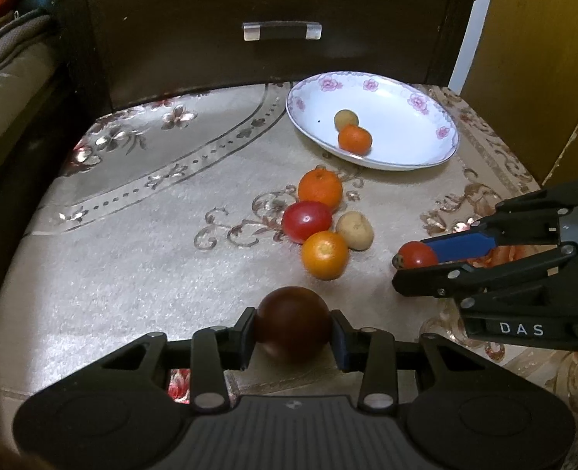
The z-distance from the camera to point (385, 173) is 26 centimetres.
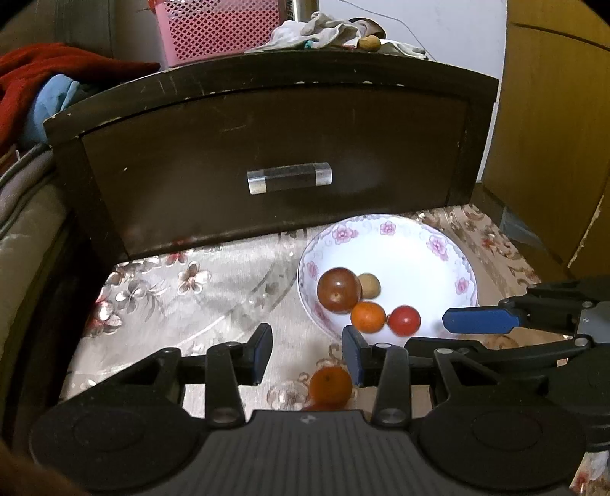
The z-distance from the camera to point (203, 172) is 28 centimetres.
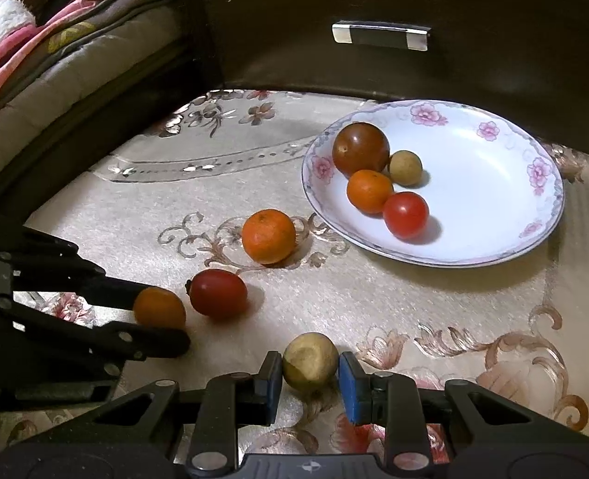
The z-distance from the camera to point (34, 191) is 30 centimetres.
